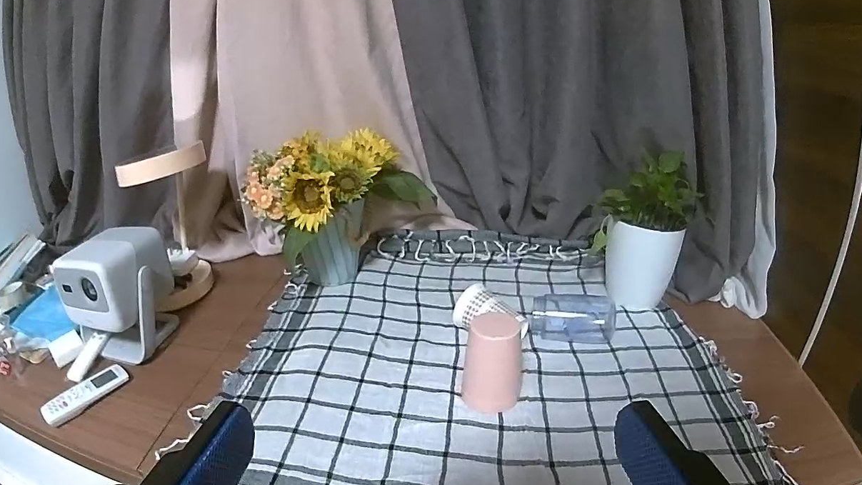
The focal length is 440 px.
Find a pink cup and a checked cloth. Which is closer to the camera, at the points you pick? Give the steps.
Pink cup: at (493, 367), depth: about 48.8 cm
Checked cloth: at (373, 473), depth: about 42.7 cm
Compare the depths: 42.7 < 48.8
Answer: checked cloth
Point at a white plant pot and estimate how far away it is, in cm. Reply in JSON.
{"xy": [639, 257], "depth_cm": 66.4}
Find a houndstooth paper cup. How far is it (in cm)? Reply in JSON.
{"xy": [476, 293], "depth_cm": 63.7}
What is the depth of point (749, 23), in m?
0.50
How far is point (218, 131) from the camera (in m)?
0.84
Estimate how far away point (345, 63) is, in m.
0.74
